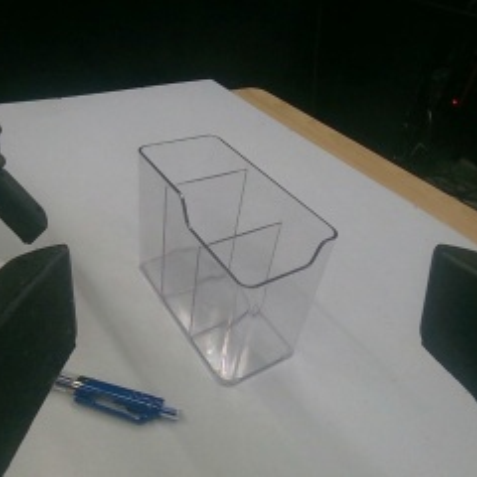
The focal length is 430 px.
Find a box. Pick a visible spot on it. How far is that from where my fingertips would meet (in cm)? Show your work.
Where the fingertips would meet: at (236, 271), depth ≈ 11.2 cm
Box: at (235, 243), depth ≈ 25.1 cm
Forward = object depth - fingertip depth = 25.1 - 11.2 = 13.9 cm
Right of the fingertips ≈ 1.1 cm
Down from the fingertips ≈ -0.6 cm
Straight-line distance = √(forward² + right² + down²) = √(13.9² + 1.1² + (-0.6)²) = 14.0 cm
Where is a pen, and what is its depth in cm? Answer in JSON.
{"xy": [130, 404], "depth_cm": 23.7}
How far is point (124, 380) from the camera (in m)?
0.258
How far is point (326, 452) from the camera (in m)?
0.234
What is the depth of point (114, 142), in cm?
50.0
